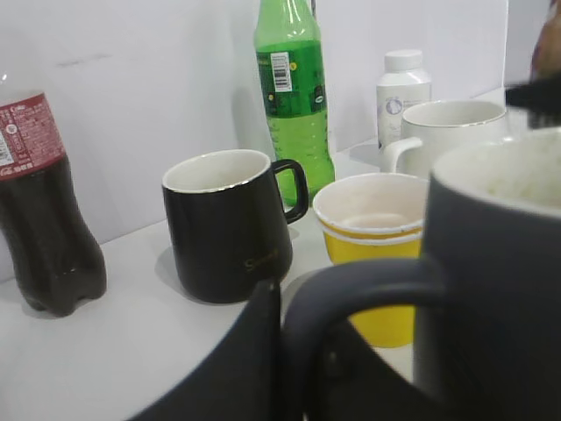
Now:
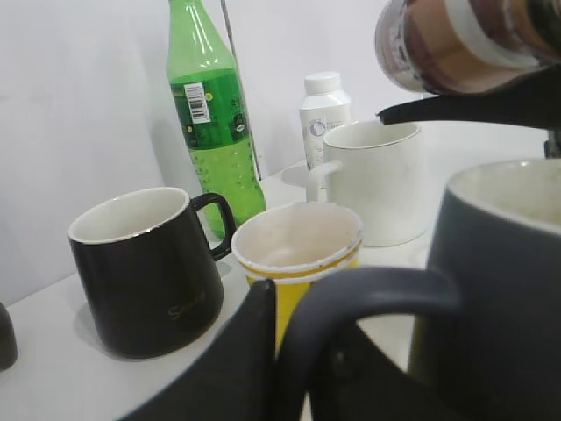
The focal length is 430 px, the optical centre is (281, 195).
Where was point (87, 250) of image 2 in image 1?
[177, 198]
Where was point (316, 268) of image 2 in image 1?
[398, 233]
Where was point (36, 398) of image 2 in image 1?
[122, 326]
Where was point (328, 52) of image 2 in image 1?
[410, 29]
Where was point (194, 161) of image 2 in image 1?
[271, 129]
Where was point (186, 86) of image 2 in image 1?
[272, 54]
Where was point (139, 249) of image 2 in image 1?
[224, 202]
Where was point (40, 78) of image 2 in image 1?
[139, 40]
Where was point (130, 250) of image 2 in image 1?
[215, 202]
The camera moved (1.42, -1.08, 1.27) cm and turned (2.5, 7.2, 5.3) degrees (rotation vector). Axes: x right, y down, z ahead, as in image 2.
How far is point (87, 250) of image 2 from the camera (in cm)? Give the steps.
Match in image 1: (177, 198)
Lens distortion: small
Corrected for the turn = (177, 198) rotated by (-2.5, -7.2, -5.3) degrees = (119, 230)
Shift in x = 119 - 87 = 32 px
Pixels from centre = 119 - 281 = -162 px
Depth = (focal length * move right - pixels from centre * move ahead) / shift = (430 * 1.42 - (-162) * 1.27) / 32 = (610.6 - (-205.74)) / 32 = 816.34 / 32 = 25.5 cm
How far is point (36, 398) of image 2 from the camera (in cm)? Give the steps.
Match in image 1: (122, 326)
Lens distortion: small
Corrected for the turn = (122, 326) rotated by (-2.5, -7.2, -5.3) degrees = (69, 373)
Shift in x = 69 - 36 = 33 px
Pixels from centre = 69 - 281 = -212 px
Depth = (focal length * move right - pixels from centre * move ahead) / shift = (430 * 1.42 - (-212) * 1.27) / 33 = (610.6 - (-269.24)) / 33 = 879.84 / 33 = 26.7 cm
